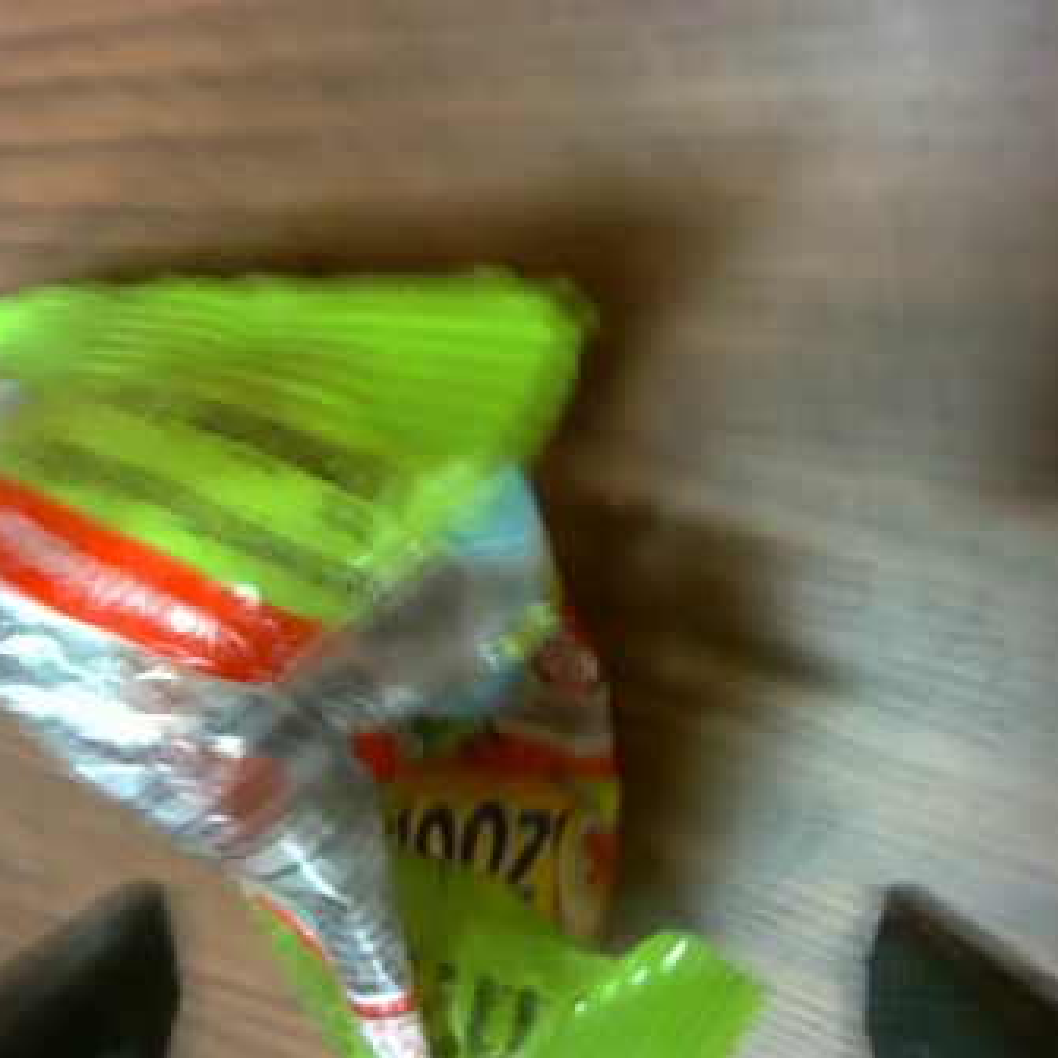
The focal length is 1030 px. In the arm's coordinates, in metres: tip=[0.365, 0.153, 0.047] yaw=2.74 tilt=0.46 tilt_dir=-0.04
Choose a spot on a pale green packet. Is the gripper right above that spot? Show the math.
Pale green packet: at (582, 1037)
Where the gripper would land: (689, 621)
Error right in the image ≈ 0.004 m
Error up in the image ≈ -0.027 m
Image right, in the arm's axes = (cos(yaw), sin(yaw)) = (cos(2.74), sin(2.74)) = (-0.920, 0.391)
Image up, in the arm's axes = (-sin(yaw), cos(yaw)) = (-0.391, -0.920)
Move = error right * image right + error up * image up = 0.004 * (-0.920, 0.391) + (-0.027) * (-0.391, -0.920) = (0.007, 0.026) m
Goal = tip + move = (0.365, 0.153) + (0.007, 0.026) = (0.372, 0.179) m
Length of the move = sqrt(0.007^2 + 0.026^2) = 0.027 m
Lined up (within 0.02 m)? 0.027 >= 0.02, so no
